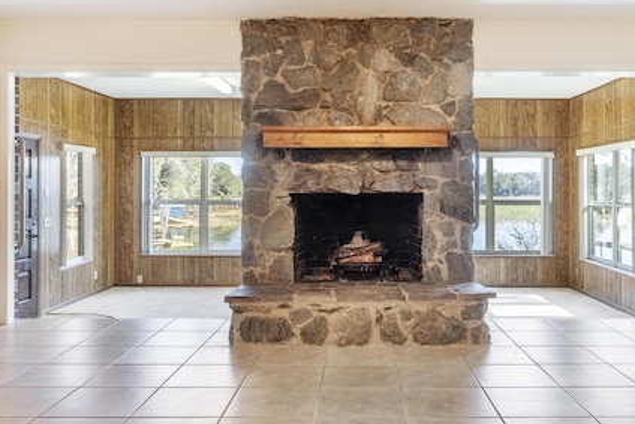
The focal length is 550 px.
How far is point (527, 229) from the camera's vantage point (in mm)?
7751

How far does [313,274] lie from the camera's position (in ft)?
15.5

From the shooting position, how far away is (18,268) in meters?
6.00

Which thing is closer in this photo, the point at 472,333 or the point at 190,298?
the point at 472,333

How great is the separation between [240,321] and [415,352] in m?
1.24

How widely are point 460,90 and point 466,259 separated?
1361 millimetres

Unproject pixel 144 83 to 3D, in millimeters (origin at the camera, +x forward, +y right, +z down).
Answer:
(6837, -2094, -1578)

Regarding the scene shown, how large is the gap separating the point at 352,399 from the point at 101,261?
572 centimetres

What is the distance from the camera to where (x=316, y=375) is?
3.33 meters

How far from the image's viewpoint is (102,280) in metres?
7.76

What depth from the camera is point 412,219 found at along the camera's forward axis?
4.71 m

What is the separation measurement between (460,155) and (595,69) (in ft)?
4.30

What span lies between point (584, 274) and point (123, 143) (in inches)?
258

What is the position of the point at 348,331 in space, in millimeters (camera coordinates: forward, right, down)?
(3944, 225, 842)

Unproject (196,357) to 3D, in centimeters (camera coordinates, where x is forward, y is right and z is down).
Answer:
(378, -78, 95)

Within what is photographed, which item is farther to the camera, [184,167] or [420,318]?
[184,167]

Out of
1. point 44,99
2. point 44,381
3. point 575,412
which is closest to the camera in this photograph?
point 575,412

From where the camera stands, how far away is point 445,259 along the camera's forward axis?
439 centimetres

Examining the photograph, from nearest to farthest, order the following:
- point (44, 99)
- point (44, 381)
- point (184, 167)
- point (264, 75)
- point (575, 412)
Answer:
point (575, 412), point (44, 381), point (264, 75), point (44, 99), point (184, 167)

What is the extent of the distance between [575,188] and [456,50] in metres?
4.06

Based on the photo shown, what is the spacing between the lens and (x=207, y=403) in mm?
2947

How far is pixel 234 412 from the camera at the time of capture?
2811 mm

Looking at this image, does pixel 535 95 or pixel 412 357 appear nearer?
pixel 412 357
